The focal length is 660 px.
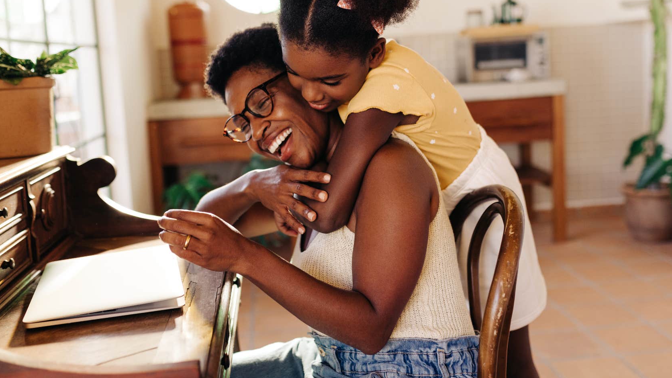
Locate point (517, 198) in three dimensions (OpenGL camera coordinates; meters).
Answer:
(0.34, -0.02, -1.25)

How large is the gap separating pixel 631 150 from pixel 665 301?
123 cm

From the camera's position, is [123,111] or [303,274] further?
[123,111]

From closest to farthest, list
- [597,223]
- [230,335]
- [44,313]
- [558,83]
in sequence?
[44,313] < [230,335] < [558,83] < [597,223]

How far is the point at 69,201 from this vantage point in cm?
155

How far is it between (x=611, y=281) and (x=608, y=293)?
0.66ft

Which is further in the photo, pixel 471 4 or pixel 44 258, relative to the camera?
pixel 471 4

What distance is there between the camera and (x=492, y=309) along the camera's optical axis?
1144mm

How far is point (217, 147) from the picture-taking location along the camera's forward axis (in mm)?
4082

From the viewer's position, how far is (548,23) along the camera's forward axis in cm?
480

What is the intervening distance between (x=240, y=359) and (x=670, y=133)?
13.6 ft

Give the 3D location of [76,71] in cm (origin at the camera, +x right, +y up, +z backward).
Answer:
(-121, 55, -304)

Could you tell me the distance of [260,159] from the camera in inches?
158

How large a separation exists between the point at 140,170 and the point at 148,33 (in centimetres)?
110

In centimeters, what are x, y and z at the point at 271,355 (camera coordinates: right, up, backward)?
(-15, -37, -149)

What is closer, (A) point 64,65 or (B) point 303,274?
(B) point 303,274

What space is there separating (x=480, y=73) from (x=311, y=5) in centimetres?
346

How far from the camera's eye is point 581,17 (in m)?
4.80

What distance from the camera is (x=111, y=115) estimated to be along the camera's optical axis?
3371 millimetres

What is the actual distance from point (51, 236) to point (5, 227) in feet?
0.81

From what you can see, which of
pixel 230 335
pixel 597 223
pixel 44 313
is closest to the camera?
pixel 44 313

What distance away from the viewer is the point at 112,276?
115cm

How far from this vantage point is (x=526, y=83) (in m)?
4.18
